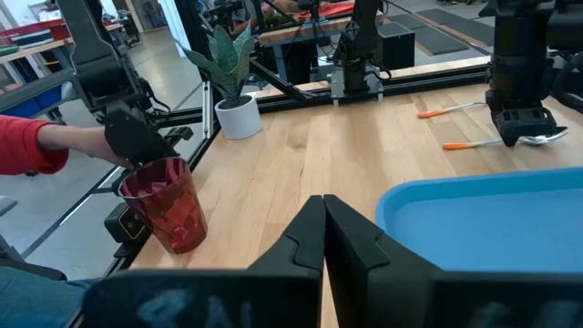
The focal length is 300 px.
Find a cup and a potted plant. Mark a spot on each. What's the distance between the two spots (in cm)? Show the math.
Cup: pixel (148, 199), depth ≈ 35.0 cm
Potted plant: pixel (225, 71), depth ≈ 64.2 cm
Offset in the image plane ≈ 24.4 cm
Depth offset = 64.2 − 35.0 = 29.2 cm
Straight-line distance = √(offset in the image plane² + depth offset²) = √(24.4² + 29.2²) = 38.1 cm
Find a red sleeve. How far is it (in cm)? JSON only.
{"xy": [16, 140], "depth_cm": 41.6}
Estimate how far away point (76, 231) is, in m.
2.17
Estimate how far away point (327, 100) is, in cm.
75.3
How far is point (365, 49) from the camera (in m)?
0.66
